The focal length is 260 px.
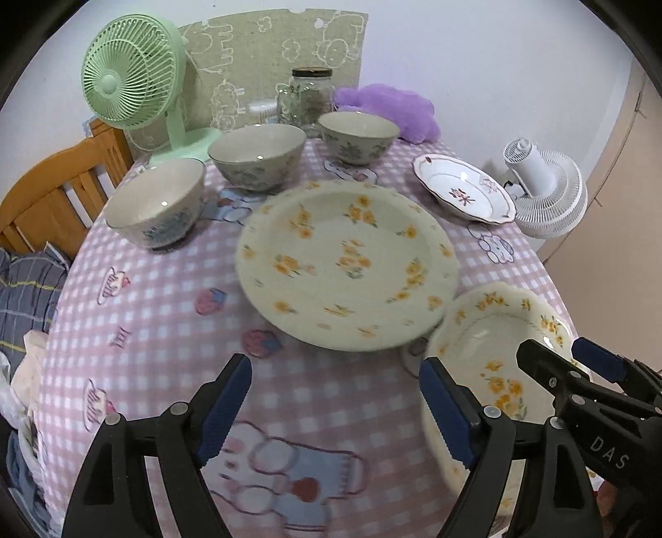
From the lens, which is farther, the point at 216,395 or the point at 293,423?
the point at 293,423

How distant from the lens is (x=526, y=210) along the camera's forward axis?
20.55 inches

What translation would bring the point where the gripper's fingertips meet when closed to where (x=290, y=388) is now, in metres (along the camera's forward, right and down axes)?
(0.054, -0.033, 0.042)

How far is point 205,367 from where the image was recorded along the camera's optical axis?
0.19m

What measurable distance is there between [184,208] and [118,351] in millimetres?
158

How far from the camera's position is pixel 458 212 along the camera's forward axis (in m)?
0.30

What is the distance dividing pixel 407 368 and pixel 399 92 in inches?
20.16

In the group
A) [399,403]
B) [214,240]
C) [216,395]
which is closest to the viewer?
[216,395]

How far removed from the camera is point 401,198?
0.27 metres

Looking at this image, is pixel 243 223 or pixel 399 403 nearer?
pixel 399 403

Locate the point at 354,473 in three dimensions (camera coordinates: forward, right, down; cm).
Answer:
(15.0, 1.5, 13.5)

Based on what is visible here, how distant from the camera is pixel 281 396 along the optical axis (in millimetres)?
180

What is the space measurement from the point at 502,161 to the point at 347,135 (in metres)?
0.66

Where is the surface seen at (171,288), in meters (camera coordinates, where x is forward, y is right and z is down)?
(0.225, -0.167, -0.001)

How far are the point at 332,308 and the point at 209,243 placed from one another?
164mm

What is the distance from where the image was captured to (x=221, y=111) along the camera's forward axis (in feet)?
1.36

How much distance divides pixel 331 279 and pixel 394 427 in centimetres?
14.1

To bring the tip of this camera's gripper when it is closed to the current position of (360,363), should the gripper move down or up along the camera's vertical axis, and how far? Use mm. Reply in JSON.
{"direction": "down", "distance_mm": 26}

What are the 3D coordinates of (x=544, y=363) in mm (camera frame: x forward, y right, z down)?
(97, 114, 40)

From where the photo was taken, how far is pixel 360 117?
1.175ft

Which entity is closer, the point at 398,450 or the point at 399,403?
the point at 398,450

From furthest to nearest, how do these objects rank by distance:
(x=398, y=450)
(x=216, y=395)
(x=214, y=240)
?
(x=214, y=240) > (x=398, y=450) > (x=216, y=395)

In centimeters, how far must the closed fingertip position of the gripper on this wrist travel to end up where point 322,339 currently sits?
4.3

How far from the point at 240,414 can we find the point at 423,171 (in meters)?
0.38

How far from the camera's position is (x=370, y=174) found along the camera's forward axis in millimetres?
358

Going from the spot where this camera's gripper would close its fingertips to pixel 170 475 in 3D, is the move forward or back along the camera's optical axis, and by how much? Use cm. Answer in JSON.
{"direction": "back", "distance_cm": 8.9}

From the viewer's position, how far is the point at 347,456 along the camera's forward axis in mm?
158
